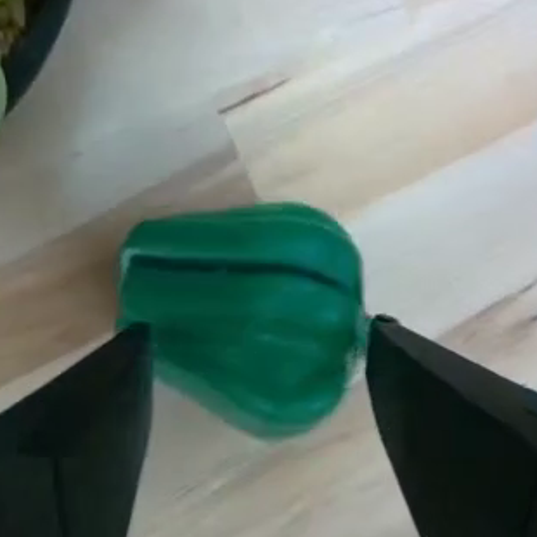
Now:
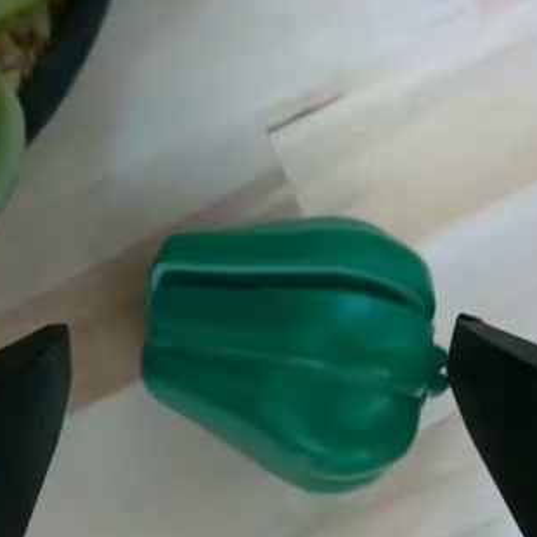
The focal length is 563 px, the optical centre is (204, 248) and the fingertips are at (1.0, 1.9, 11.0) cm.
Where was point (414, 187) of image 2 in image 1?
[352, 164]
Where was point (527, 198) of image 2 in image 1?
[452, 173]
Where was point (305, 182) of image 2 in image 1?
[255, 158]
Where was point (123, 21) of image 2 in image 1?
[90, 12]
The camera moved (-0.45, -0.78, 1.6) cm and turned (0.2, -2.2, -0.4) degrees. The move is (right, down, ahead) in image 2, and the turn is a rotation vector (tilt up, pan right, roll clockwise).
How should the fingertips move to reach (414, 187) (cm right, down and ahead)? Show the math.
In image 1: (352, 164)
Lens distortion: small
Without the rotation = (352, 164) rotated by (-0.2, 2.2, 0.4) degrees = (376, 166)
Shift in x = 376 - 414 = -38 px
Pixels from centre = 376 - 204 = 172 px
Depth = (focal length * move right - pixels from centre * move ahead) / shift = (563 * (-0.45) - 172 * 1.6) / (-38) = (-253.35 - 275.2) / (-38) = -528.55 / (-38) = 13.9 cm
Right of the camera = (x - centre x) * depth / focal length = (414 - 204) * 13.9 / 563 = 5.2 cm
Down from the camera = (y - centre y) * depth / focal length = (187 - 248) * 13.9 / 563 = -1.5 cm
From the fingertips = (right, down, depth) - fingertips = (5.2, -1.5, 13.9) - (1.0, 1.9, 11.0) = (4.2, -3.4, 2.9) cm
Between the fingers? no
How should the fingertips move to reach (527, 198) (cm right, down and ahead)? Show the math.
In image 1: (452, 173)
Lens distortion: small
Without the rotation = (452, 173) rotated by (-0.2, 2.2, 0.4) degrees = (479, 176)
Shift in x = 479 - 527 = -48 px
Pixels from centre = 479 - 204 = 275 px
Depth = (focal length * move right - pixels from centre * move ahead) / shift = (563 * (-0.45) - 275 * 1.6) / (-48) = (-253.35 - 440) / (-48) = -693.35 / (-48) = 14.4 cm
Right of the camera = (x - centre x) * depth / focal length = (527 - 204) * 14.4 / 563 = 8.3 cm
Down from the camera = (y - centre y) * depth / focal length = (198 - 248) * 14.4 / 563 = -1.3 cm
From the fingertips = (right, down, depth) - fingertips = (8.3, -1.3, 14.4) - (1.0, 1.9, 11.0) = (7.3, -3.2, 3.4) cm
Between the fingers? no
